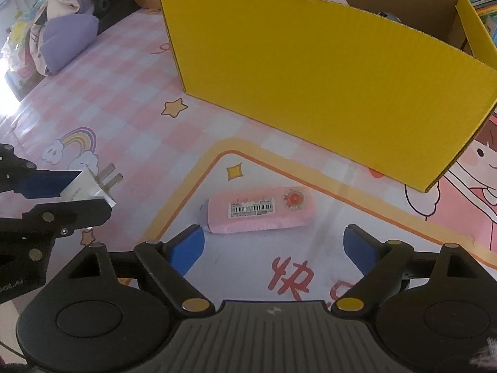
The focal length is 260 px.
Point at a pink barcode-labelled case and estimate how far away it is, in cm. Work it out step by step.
Position in the image: (262, 212)
Opposite edges: (256, 189), (259, 230)
Size in pixels = √((259 − 256)² + (230 − 189)²) = 41 px
True size ≈ 2.6 cm
Distance from the camera = focal length × true size ÷ size in pixels = 260 × 2.6 ÷ 41 = 16.5 cm
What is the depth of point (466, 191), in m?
0.186
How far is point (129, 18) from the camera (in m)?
0.380
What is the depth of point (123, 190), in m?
0.187
